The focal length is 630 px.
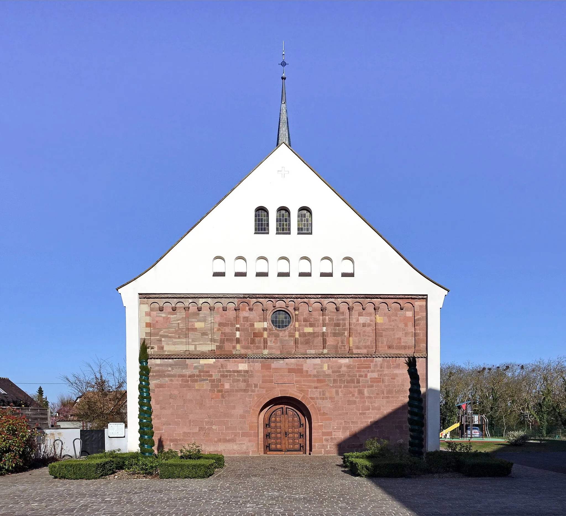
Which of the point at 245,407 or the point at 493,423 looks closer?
the point at 245,407

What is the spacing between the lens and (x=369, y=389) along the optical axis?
2538cm

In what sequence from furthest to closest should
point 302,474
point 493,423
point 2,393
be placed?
point 493,423, point 2,393, point 302,474

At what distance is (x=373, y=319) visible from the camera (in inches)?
1016

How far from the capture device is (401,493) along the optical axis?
16422mm

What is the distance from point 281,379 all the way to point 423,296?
6.76 m

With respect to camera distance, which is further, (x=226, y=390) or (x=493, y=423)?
(x=493, y=423)

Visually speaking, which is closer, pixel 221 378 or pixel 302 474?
pixel 302 474

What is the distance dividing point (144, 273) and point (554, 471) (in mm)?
17101

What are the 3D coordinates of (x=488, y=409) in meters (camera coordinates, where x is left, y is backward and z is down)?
(-17.61, -54.22, 13.03)

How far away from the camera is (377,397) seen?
25344mm

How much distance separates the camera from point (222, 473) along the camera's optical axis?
20.3 metres

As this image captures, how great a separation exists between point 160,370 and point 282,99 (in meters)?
20.4

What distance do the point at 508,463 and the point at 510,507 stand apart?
5.87 meters

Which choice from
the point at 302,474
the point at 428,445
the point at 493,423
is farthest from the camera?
the point at 493,423

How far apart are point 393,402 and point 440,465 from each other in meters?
5.29

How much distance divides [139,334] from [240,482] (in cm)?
904

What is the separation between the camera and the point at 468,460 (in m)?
20.1

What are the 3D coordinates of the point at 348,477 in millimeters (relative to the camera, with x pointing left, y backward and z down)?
(-1998, -19312, 6712)

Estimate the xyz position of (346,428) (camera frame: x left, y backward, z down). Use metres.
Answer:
(-2.55, -25.16, 6.78)

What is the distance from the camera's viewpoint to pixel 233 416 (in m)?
25.1

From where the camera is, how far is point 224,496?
15969mm

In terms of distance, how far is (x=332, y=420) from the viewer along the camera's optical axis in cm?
2522
